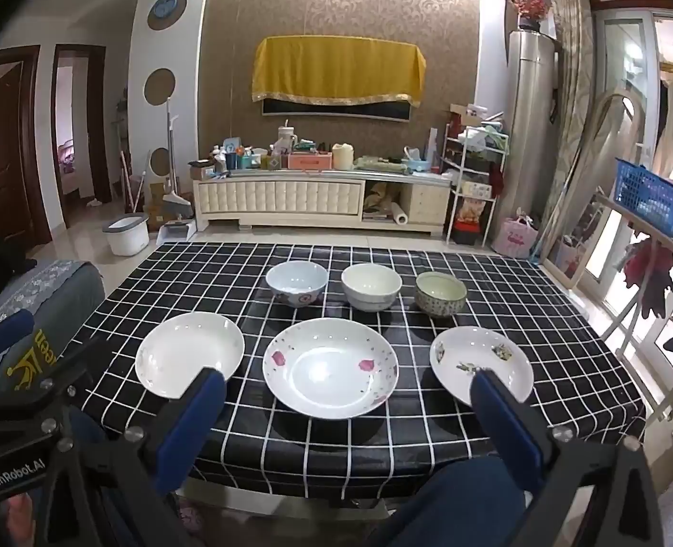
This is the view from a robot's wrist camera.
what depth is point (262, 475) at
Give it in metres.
Around 0.28 metres.
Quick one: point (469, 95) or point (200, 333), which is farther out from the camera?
Point (469, 95).
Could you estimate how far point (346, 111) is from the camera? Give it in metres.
Around 1.79 metres.
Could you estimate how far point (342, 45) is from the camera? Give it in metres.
Around 1.53 metres.
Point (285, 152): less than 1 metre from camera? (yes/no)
No.
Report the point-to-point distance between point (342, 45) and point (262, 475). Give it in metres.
Around 2.18 metres.
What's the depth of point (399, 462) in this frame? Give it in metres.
Around 0.29 metres.
